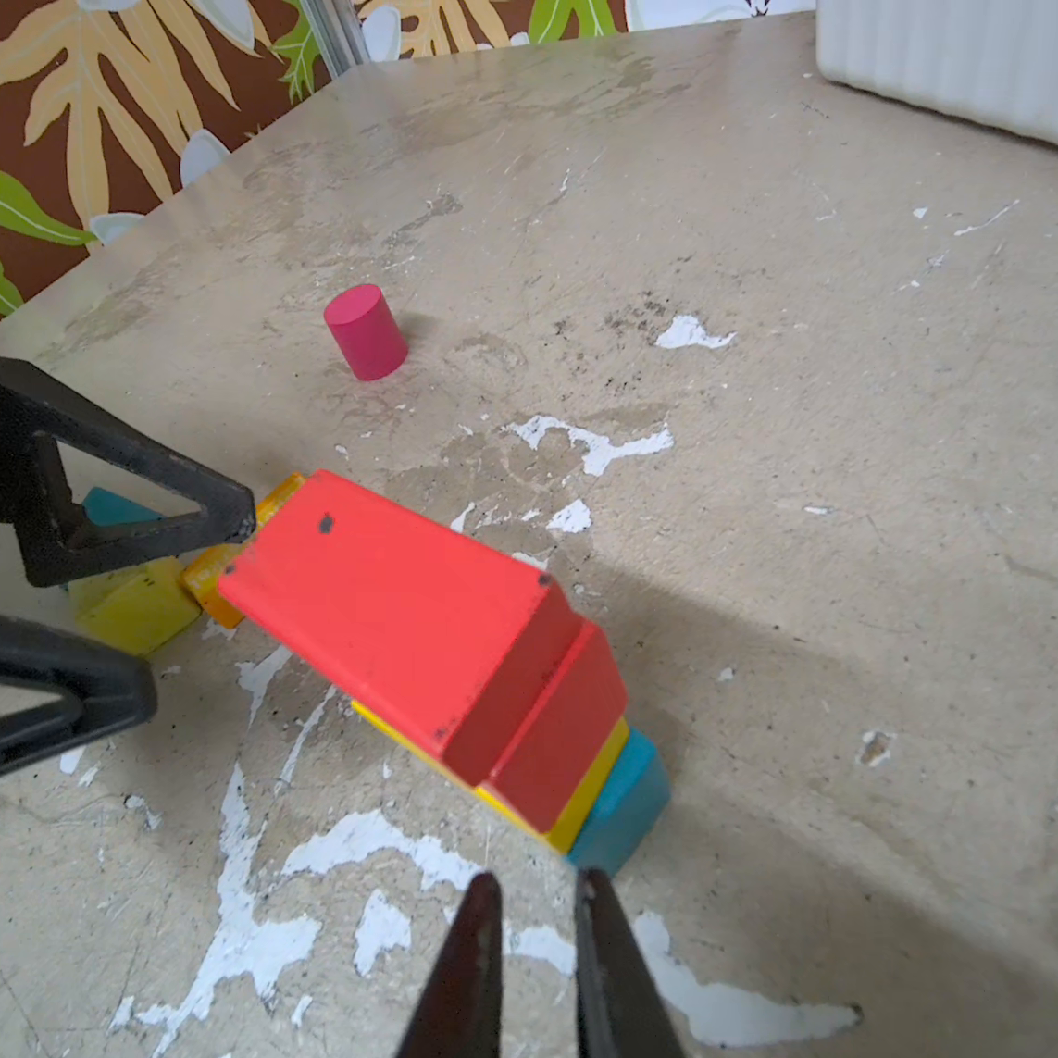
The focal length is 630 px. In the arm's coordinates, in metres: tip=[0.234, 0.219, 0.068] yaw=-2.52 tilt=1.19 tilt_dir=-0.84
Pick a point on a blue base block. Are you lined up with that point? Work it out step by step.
Blue base block: at (636, 792)
Going straight down, the gripper lands at: (601, 976)
Error right in the picture ≈ 0.015 m
Error up in the picture ≈ 0.028 m
Picture right, in the arm's axes = (cos(yaw), sin(yaw)) = (cos(-2.52), sin(-2.52)) = (-0.813, -0.582)
Picture up, in the arm's axes = (-sin(yaw), cos(yaw)) = (0.582, -0.813)
Move = error right × picture right + error up × picture up = 0.015 × (-0.813, -0.582) + 0.028 × (0.582, -0.813) = (0.004, -0.031) m
New position = tip + move = (0.234, 0.219) + (0.004, -0.031) = (0.238, 0.188) m
Distance to move = √(0.004² + (-0.031)²) = 0.031 m
Lined up (within 0.02 m)? 0.031 ≥ 0.02, so no
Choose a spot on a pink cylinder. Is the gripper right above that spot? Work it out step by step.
Pink cylinder: at (358, 317)
Going straight down, the gripper lands at: (601, 976)
Error right in the picture ≈ -0.084 m
Error up in the picture ≈ 0.238 m
Picture right, in the arm's axes = (cos(yaw), sin(yaw)) = (cos(-2.52), sin(-2.52)) = (-0.813, -0.582)
Picture up, in the arm's axes = (-sin(yaw), cos(yaw)) = (0.582, -0.813)
Move = error right × picture right + error up × picture up = -0.084 × (-0.813, -0.582) + 0.238 × (0.582, -0.813) = (0.207, -0.145) m
New position = tip + move = (0.234, 0.219) + (0.207, -0.145) = (0.441, 0.074) m
Distance to move = √(0.207² + (-0.145)²) = 0.253 m
Lined up (within 0.02 m)? 0.253 ≥ 0.02, so no
